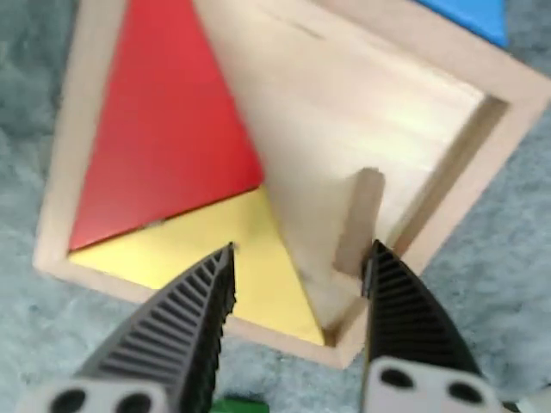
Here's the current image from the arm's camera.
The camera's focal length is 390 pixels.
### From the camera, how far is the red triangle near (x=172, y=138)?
Depth: 12 cm.

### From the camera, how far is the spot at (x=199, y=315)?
Depth: 9 cm.

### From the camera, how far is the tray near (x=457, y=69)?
Depth: 11 cm.

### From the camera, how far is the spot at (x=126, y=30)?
Depth: 10 cm.

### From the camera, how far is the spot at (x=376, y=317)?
Depth: 9 cm.

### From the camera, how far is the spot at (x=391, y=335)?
Depth: 9 cm.

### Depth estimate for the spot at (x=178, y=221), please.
Looks like 13 cm.

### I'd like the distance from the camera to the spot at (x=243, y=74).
About 11 cm from the camera.

